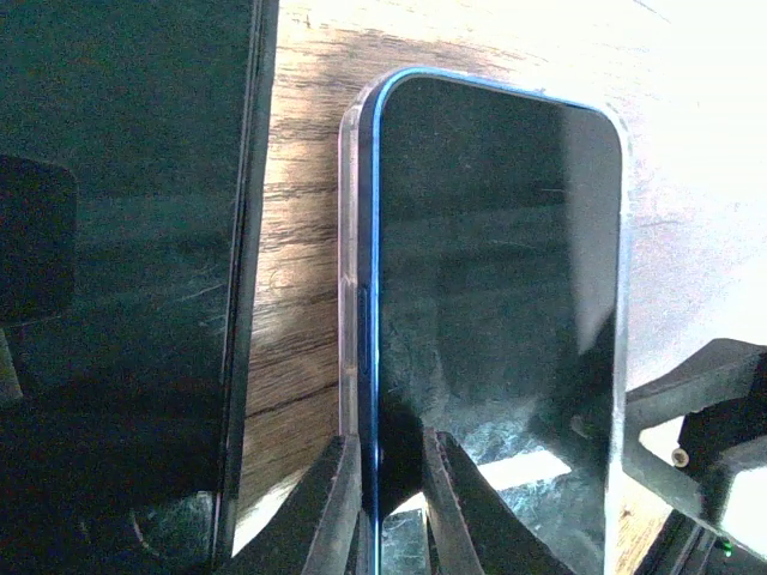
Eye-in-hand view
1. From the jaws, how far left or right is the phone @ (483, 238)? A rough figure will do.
20 mm right.
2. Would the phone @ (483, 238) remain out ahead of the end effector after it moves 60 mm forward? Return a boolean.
False
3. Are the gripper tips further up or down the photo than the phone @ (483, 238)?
Down.
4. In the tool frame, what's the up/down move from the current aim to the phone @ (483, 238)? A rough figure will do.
39 mm up.
